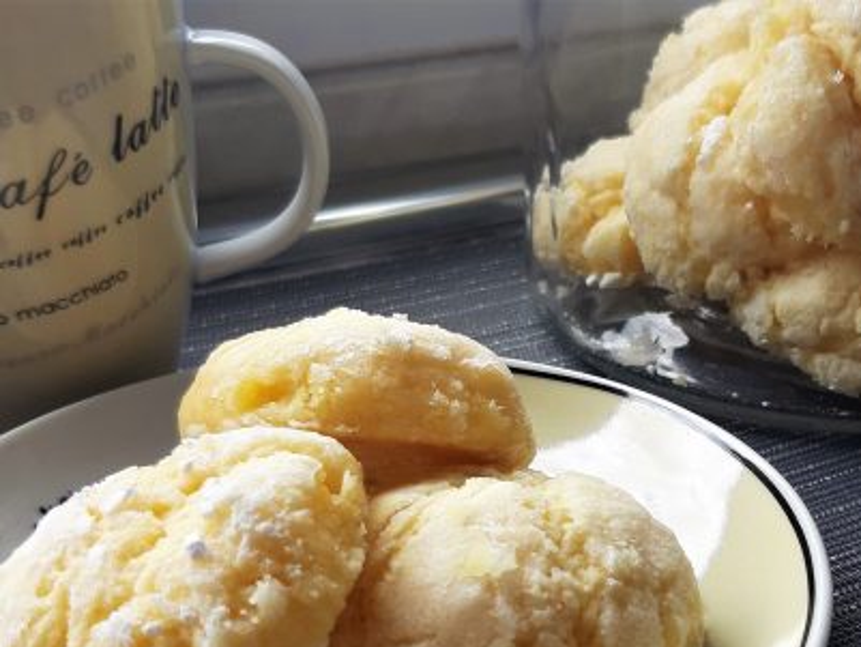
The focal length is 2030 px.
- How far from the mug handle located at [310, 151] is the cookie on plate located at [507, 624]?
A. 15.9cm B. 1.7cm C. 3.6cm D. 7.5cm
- A. 15.9cm
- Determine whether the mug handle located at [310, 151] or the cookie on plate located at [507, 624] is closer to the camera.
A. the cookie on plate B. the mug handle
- A. the cookie on plate
